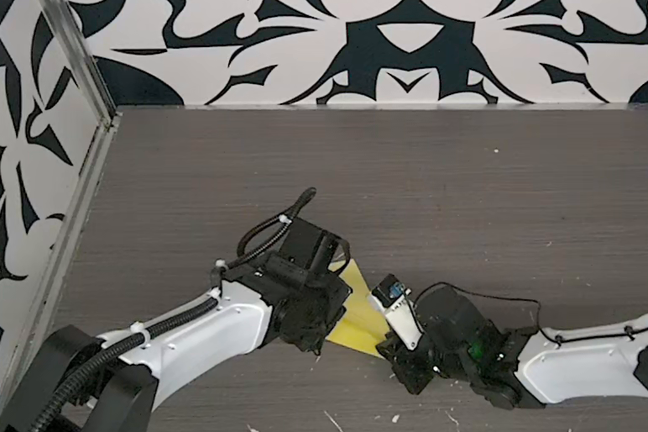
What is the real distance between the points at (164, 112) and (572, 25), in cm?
81.1
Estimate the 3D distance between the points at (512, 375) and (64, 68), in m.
0.948
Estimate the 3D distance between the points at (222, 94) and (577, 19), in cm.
69.2
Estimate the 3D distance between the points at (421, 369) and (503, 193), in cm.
41.2
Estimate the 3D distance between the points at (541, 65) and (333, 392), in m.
0.717
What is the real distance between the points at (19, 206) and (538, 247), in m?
0.837
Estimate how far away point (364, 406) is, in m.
0.880
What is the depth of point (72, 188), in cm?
118.3
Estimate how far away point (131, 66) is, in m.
1.209
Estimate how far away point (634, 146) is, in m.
1.240
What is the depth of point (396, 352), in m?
0.809
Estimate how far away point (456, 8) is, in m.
1.118
